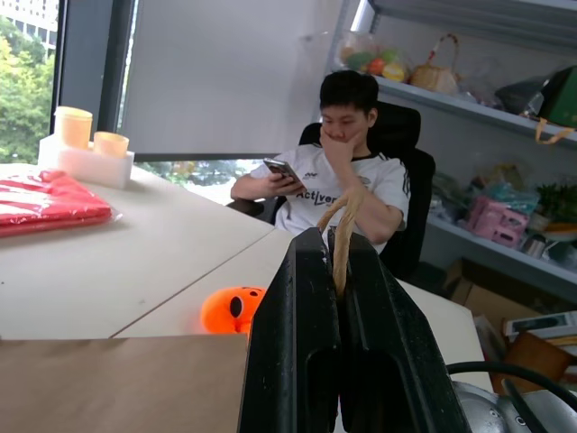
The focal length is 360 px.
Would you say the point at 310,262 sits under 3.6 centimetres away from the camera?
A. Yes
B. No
B

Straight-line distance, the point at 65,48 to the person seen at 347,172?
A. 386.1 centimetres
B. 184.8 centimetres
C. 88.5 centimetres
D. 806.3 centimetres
C

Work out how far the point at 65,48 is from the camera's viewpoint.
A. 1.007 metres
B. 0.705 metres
A

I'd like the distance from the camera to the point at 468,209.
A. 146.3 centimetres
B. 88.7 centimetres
A

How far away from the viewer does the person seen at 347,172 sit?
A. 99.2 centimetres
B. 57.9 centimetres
A

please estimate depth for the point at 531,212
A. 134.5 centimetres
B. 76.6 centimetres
A

